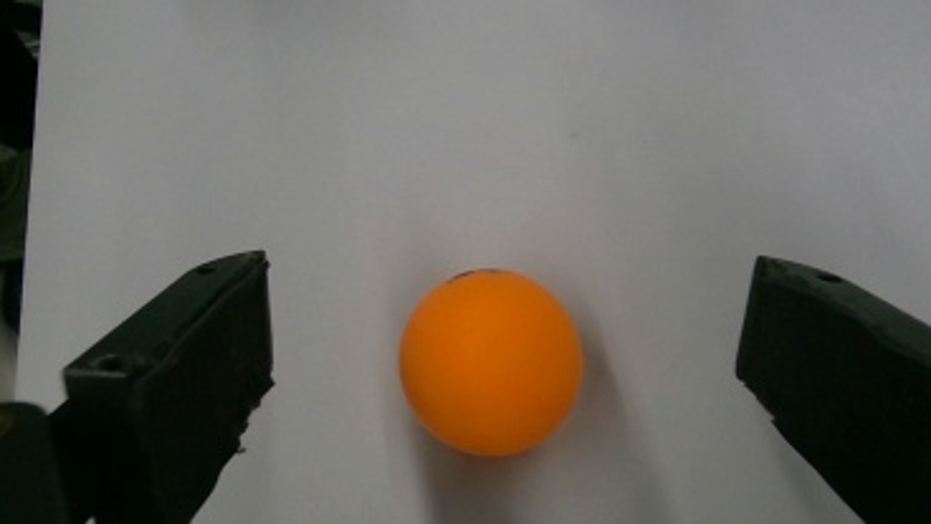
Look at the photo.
Q: What distance separates the ball @ (492, 358) from the camera? Round it.
A: 4 in
